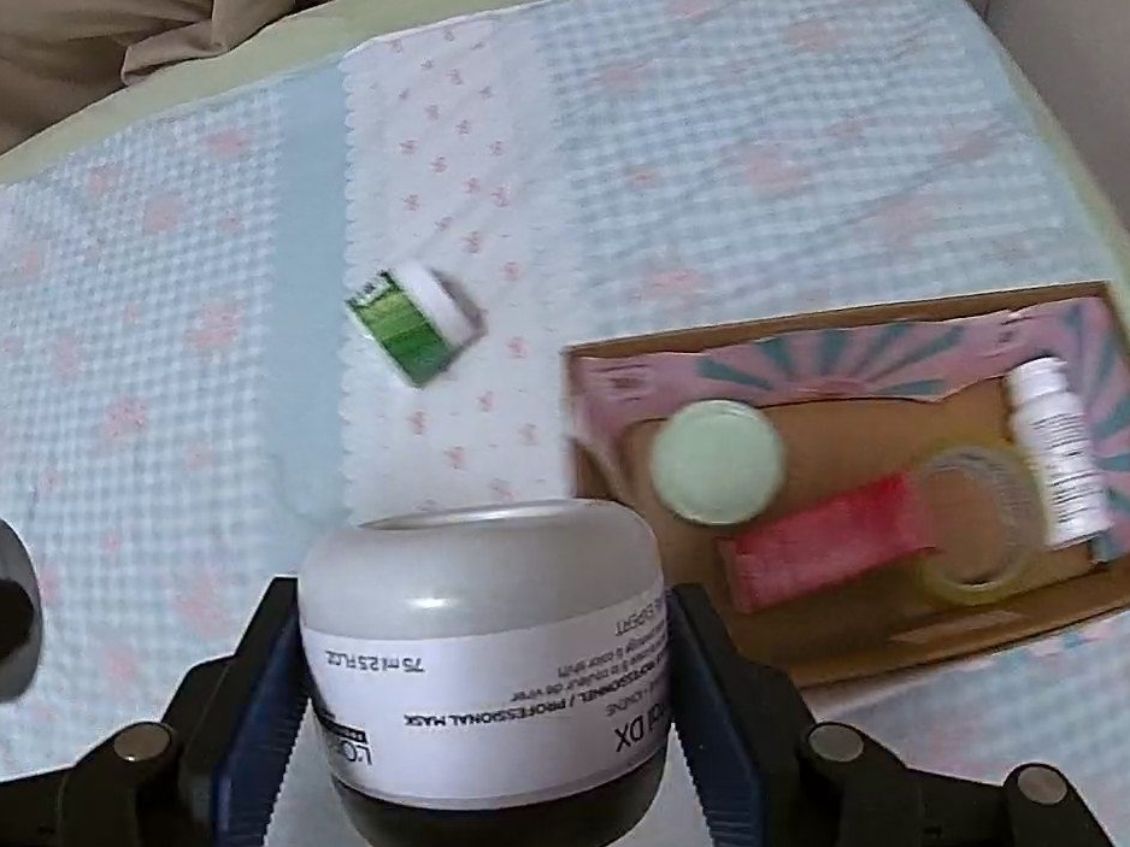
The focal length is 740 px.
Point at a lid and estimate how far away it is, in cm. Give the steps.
Position in the image: (721, 462)
Endpoints: (716, 400), (716, 528)
Apparent size = 528 - 400 = 128 px
Actual size ≈ 6.8 cm
Distance from the camera = focal length * actual size / apparent size = 740 * 6.8 / 128 = 39.3 cm
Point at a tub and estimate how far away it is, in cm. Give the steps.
Position in the image: (416, 323)
Endpoints: (377, 273), (453, 361)
Apparent size = sqrt((453 - 377)^2 + (361 - 273)^2) = 116 px
Actual size ≈ 7.2 cm
Distance from the camera = focal length * actual size / apparent size = 740 * 7.2 / 116 = 45.9 cm
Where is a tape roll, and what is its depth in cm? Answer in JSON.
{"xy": [973, 519], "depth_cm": 34.9}
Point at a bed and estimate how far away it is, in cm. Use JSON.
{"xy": [122, 359], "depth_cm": 56.0}
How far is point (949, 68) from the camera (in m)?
0.464
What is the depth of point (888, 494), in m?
0.306
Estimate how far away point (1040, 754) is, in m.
0.289
